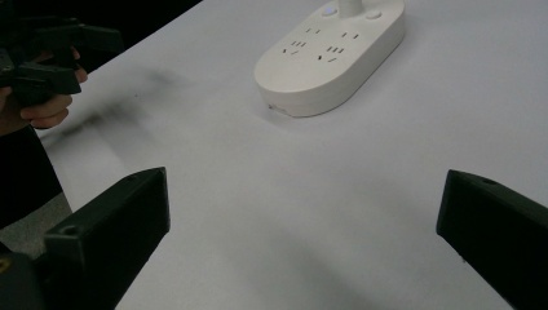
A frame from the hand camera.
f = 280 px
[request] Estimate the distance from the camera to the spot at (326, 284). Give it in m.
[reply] 0.163 meters
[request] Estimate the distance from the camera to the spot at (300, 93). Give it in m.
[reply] 0.234 meters
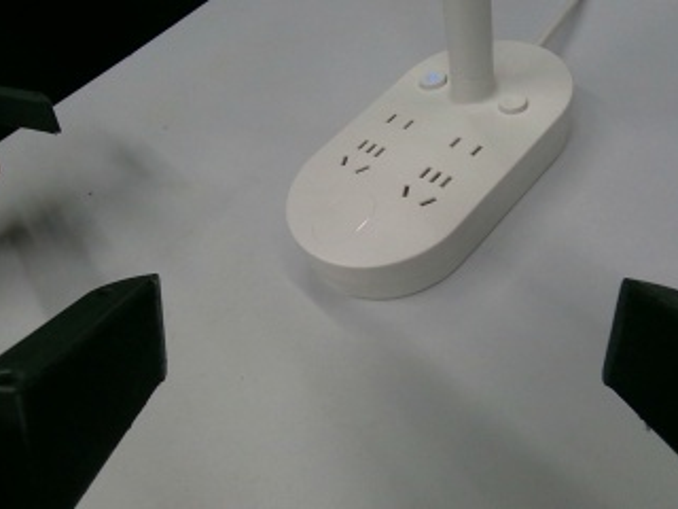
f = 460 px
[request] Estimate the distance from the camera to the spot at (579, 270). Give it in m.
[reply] 0.209 meters
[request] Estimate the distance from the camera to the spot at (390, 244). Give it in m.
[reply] 0.210 meters
